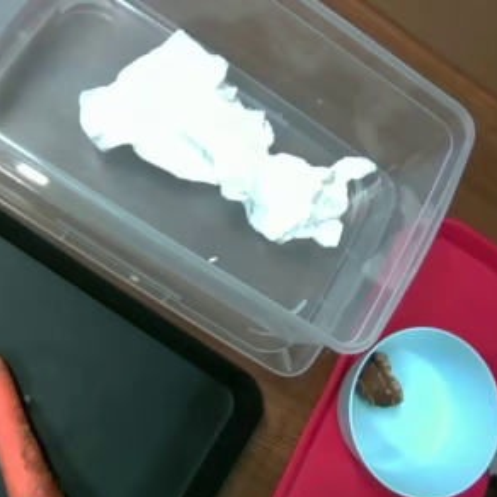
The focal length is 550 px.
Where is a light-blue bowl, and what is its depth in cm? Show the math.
Location: (424, 443)
Endpoints: (368, 470), (479, 358)
Size in pixels = √((479 − 368)² + (470 − 358)²) = 158 px
True size ≈ 11.8 cm
Distance = focal length × true size / size in pixels = 550 × 11.8 / 158 = 41.1 cm
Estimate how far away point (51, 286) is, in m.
0.385
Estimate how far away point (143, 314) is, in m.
0.377
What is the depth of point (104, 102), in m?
0.384
